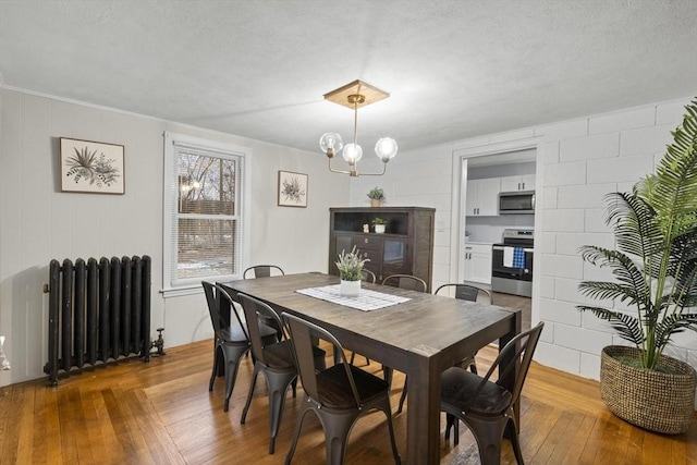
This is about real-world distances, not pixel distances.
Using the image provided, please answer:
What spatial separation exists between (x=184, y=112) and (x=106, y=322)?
1.95 m

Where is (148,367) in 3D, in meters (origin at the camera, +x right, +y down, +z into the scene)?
(-1.78, 1.20, 2.97)

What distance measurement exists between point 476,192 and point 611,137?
3718 mm

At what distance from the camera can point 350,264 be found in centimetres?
244

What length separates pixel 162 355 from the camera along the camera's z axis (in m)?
3.22

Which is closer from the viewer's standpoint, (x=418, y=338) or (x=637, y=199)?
(x=418, y=338)

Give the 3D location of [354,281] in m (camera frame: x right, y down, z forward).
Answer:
(0.04, 0.36, 2.42)

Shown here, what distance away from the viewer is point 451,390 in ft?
5.65

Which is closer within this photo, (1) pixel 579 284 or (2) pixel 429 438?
(2) pixel 429 438

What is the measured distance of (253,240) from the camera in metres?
4.05

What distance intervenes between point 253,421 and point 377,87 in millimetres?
2406

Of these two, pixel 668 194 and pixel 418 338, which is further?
pixel 668 194

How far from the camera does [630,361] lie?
7.79 ft

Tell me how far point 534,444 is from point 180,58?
315cm

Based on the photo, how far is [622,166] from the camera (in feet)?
9.06

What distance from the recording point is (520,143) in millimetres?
3361

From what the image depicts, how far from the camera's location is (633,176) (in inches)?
107

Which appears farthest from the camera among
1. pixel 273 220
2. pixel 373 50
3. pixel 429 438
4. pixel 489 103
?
pixel 273 220

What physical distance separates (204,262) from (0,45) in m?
2.36

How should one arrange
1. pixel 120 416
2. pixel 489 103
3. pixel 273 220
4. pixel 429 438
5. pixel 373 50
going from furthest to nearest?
pixel 273 220
pixel 489 103
pixel 120 416
pixel 373 50
pixel 429 438

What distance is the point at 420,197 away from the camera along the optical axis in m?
4.28

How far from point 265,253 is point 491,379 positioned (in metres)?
2.81

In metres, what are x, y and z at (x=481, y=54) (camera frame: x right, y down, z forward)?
(0.75, -1.00, 1.87)
